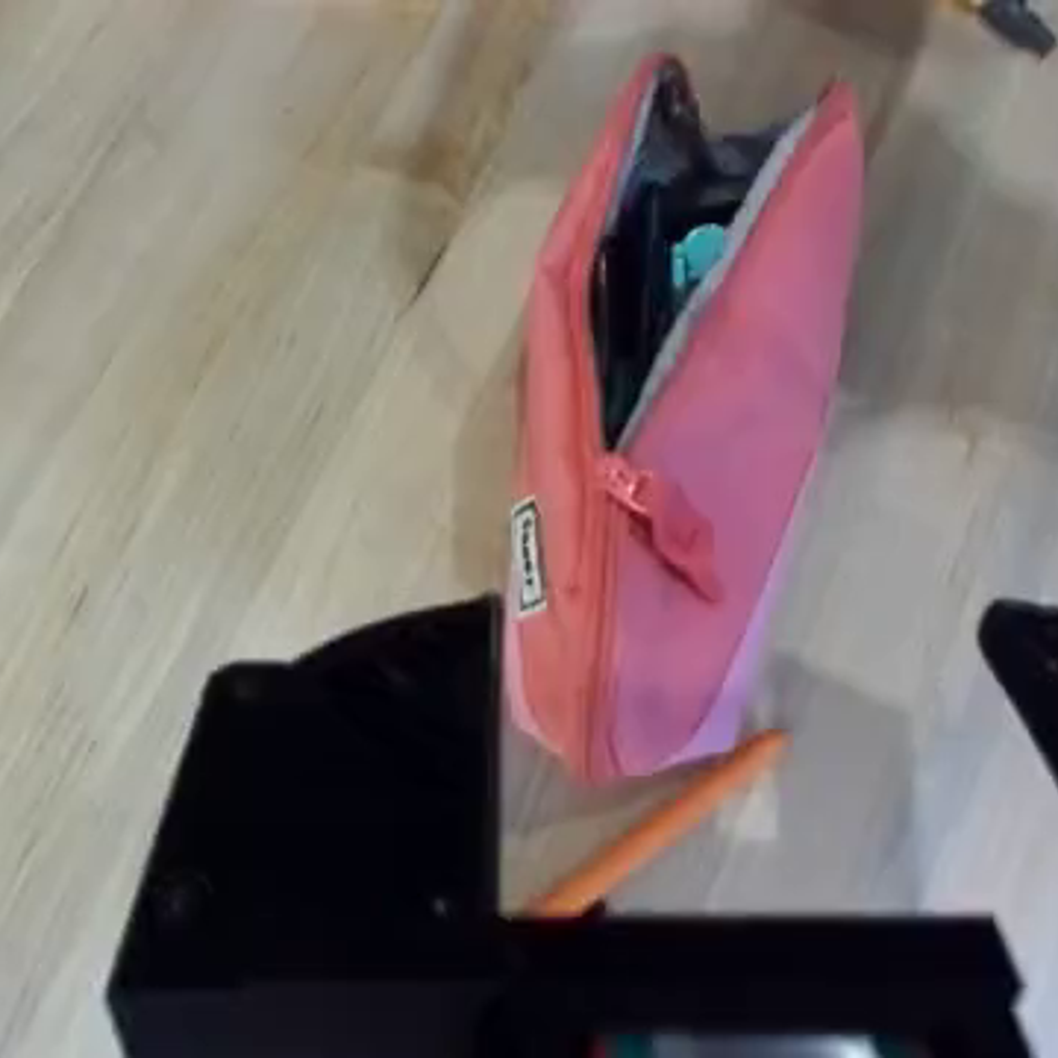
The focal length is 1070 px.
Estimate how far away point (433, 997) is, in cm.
10.2
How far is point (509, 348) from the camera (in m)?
0.400
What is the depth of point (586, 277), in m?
0.316
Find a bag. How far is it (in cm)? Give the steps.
Position in the image: (683, 189)
Opposite edges: (609, 777), (714, 139)
Span in pixels = sqrt((714 - 609)**2 + (777 - 139)**2) = 647 px
Real span ~ 22.2 cm
Depth = focal length * real span / span in pixels = 1070 * 22.2 / 647 = 36.7 cm
